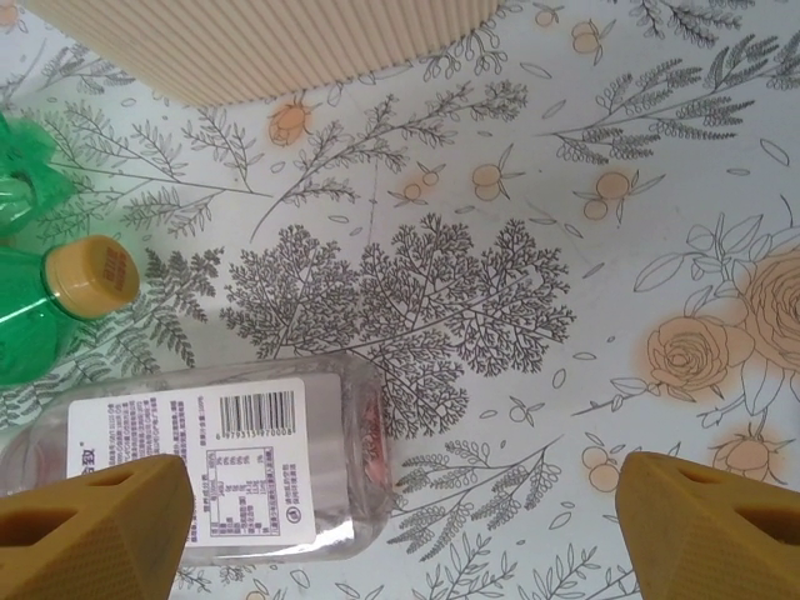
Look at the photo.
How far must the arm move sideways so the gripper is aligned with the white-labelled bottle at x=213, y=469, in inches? Just about 2.5 in left.
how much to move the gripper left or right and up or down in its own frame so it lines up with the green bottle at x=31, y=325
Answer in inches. The in-plane displacement from the gripper axis to the green bottle at x=31, y=325 amounts to 5.7 in left and 0.8 in down.
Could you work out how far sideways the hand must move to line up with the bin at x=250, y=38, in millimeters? Estimate: 56 mm left.
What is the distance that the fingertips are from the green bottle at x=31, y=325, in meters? The fingertips are 0.174 m from the green bottle at x=31, y=325.
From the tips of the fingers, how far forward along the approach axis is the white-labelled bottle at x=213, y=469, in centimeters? Around 5.2 cm forward.
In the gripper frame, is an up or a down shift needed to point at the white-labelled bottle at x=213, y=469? To aim directly at the white-labelled bottle at x=213, y=469, the end effector must shift, in its own frame, down.
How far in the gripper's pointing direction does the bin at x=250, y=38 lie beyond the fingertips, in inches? Around 5.3 in to go.
